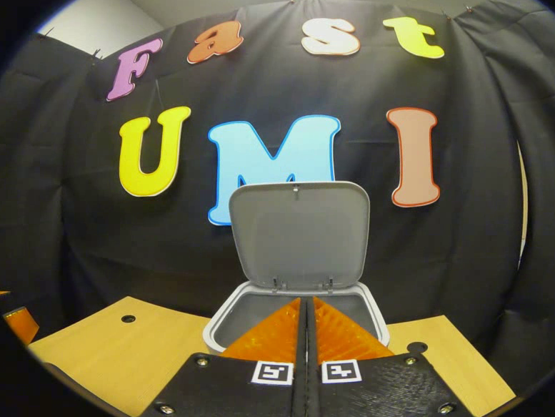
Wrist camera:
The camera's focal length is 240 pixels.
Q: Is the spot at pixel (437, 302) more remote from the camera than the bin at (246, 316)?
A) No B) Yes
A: B)
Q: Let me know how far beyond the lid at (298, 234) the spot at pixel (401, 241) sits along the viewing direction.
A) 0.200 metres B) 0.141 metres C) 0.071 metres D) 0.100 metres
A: A)
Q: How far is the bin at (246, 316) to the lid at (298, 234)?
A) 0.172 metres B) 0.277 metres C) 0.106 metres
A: A)
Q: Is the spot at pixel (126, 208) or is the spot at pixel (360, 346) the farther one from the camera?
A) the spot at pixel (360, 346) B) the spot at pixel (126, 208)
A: B)
